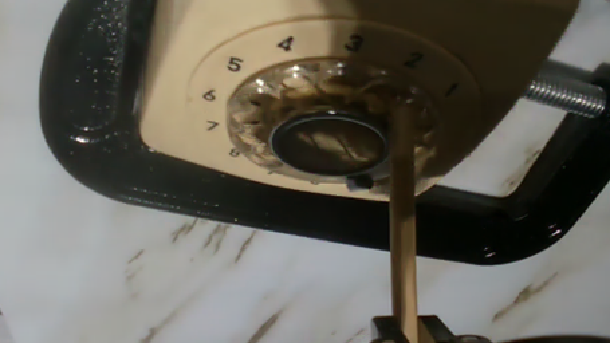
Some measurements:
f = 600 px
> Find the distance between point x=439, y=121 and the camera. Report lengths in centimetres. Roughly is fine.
Point x=439, y=121 sits about 21 centimetres away.
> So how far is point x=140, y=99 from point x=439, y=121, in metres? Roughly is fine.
They're about 0.14 metres apart.
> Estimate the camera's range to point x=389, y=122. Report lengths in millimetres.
About 212 millimetres.
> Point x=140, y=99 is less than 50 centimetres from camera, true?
Yes.
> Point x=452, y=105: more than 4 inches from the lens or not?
Yes.
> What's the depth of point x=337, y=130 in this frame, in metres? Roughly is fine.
I'd say 0.21 metres.
